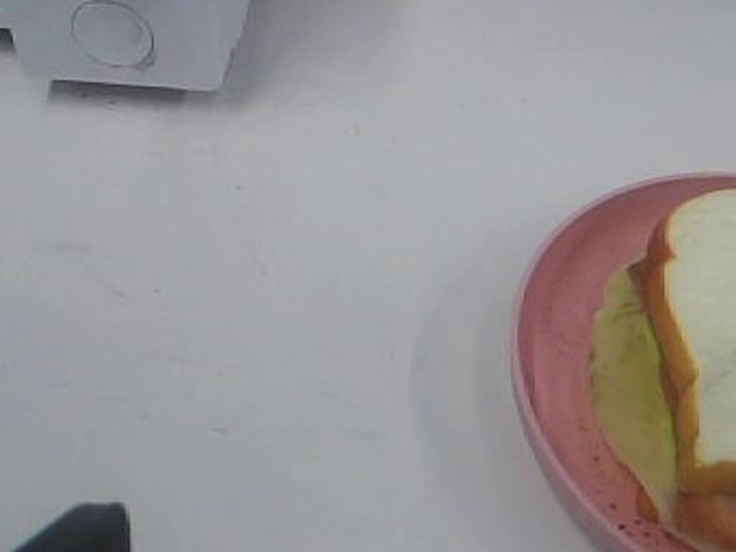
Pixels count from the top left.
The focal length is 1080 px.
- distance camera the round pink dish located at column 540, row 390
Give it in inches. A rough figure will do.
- 17 in.
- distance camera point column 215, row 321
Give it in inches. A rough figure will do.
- 18 in.
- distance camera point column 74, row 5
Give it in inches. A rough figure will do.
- 19 in.
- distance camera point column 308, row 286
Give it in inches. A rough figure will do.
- 18 in.
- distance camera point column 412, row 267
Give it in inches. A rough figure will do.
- 19 in.
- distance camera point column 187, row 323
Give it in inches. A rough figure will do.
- 18 in.
